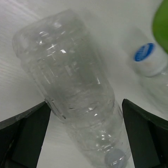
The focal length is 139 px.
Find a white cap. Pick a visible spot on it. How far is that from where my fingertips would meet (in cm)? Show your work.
Where the fingertips would meet: at (86, 102), depth: about 14.9 cm
White cap: at (150, 59), depth: about 13.7 cm
Ahead = object depth - fingertip depth = 13.7 - 14.9 = -1.2 cm
Right of the fingertips: about 6.4 cm
Down from the fingertips: about -4.4 cm
Total distance = sqrt(ahead^2 + right^2 + down^2) = sqrt((-1.2)^2 + 6.4^2 + (-4.4)^2) = 7.9 cm
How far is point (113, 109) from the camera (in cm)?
19.4
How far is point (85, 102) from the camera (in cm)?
17.5
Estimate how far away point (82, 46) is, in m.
0.158
